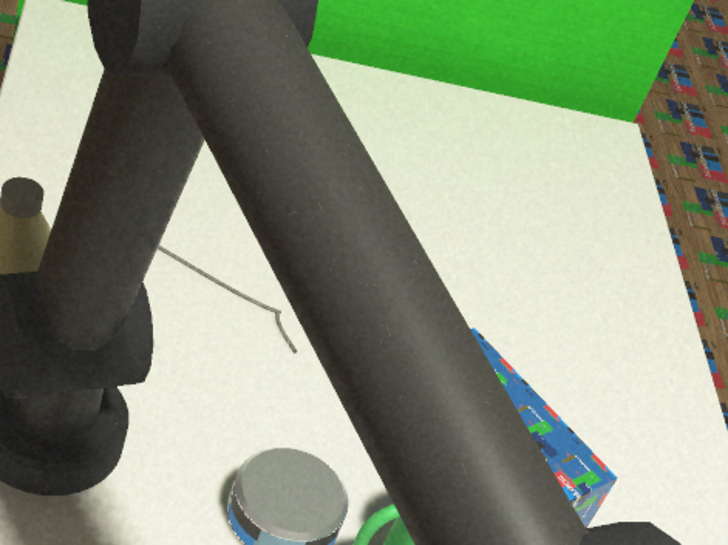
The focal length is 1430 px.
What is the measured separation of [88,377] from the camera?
0.954m

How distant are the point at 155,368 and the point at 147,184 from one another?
361 millimetres

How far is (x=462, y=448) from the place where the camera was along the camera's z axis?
574 mm

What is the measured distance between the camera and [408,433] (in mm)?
583

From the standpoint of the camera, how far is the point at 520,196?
1443 mm

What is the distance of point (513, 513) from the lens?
56.2 cm

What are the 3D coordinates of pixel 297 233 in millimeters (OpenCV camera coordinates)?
(-29, -17, 626)

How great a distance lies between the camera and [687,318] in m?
1.371

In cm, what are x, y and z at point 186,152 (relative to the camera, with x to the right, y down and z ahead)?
(-9.8, -6.6, 78.6)

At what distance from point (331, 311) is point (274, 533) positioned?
0.431 metres

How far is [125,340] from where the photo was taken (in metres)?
0.953

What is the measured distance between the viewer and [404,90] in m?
1.528

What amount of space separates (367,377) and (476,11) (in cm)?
101.2

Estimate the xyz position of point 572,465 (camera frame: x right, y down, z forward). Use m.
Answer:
(0.152, 0.141, 1.053)

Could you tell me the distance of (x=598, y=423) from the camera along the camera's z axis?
4.034 ft
